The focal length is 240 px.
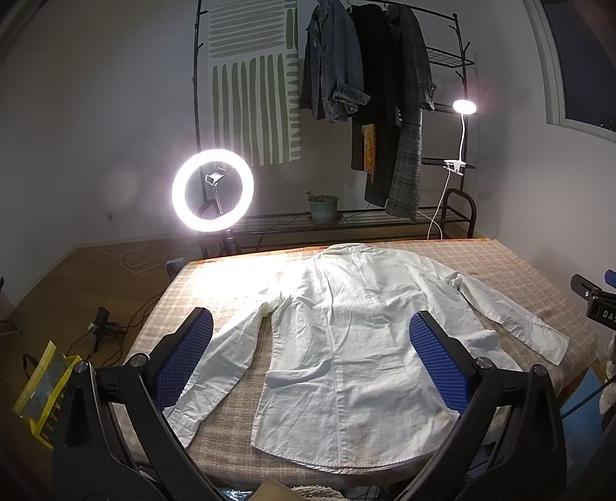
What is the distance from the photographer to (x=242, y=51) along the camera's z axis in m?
0.779

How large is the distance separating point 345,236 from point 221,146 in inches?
28.06

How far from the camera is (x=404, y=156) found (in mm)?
861

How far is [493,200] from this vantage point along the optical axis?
1.206 meters

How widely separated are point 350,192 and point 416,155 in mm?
678

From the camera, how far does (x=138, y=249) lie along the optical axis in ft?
5.103

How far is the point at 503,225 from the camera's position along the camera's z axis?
1.147m

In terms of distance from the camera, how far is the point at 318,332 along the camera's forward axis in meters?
0.421

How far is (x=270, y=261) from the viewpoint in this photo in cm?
71.5

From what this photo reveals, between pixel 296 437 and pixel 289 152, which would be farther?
pixel 289 152

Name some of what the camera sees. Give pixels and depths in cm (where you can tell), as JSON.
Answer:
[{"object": "lit ring light", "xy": [213, 189]}, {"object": "checked tablecloth", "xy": [512, 269], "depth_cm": 55.4}, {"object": "clip lamp", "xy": [464, 108], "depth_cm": 71.5}, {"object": "clothes rack", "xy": [464, 138]}, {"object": "white long-sleeved shirt", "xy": [346, 347], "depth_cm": 39.5}, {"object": "potted plant", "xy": [322, 205], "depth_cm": 110.9}]

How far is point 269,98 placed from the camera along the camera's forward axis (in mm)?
893

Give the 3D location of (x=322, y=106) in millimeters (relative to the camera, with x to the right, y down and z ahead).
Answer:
(68, -650, 995)

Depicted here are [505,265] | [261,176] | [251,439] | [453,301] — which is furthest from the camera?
[261,176]

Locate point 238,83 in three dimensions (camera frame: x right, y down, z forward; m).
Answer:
(-0.307, -0.719, 0.855)

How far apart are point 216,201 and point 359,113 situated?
618 mm

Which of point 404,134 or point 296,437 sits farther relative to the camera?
point 404,134

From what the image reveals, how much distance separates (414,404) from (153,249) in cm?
185.5
